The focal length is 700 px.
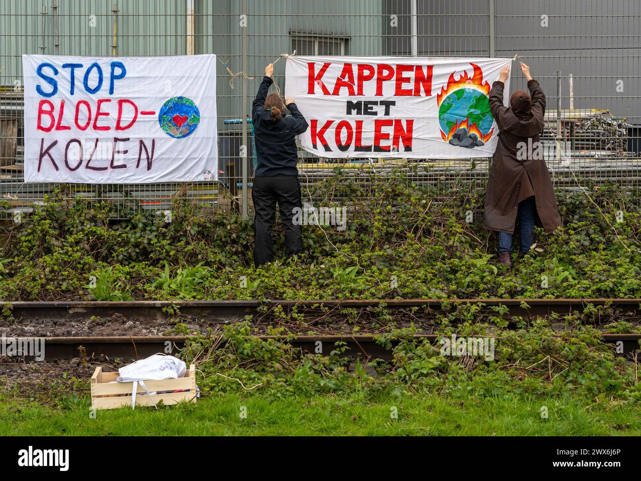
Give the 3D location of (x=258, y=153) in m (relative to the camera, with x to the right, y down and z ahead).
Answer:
(-0.86, -1.21, 9.77)

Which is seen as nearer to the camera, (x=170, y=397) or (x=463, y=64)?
(x=170, y=397)

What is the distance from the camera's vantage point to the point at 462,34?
35.1ft

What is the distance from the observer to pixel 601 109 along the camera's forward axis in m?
10.8

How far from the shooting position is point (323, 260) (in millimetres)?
9594

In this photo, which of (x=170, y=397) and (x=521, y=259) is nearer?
(x=170, y=397)

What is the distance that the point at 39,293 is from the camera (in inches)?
337

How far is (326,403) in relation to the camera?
18.1ft

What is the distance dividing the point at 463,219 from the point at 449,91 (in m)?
1.94

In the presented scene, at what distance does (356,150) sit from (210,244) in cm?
259

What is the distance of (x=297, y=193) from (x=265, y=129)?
3.21ft

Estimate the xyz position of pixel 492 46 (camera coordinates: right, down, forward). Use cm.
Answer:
(260, -293, 1065)

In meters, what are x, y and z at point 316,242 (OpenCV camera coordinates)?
(-0.05, 0.03, 10.14)

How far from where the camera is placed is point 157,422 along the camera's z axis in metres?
5.15

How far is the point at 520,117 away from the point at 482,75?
1177 millimetres

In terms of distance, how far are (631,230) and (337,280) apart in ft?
14.9

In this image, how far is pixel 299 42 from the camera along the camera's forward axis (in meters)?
10.8

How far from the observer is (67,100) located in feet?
33.9

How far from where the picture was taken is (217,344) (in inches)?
261
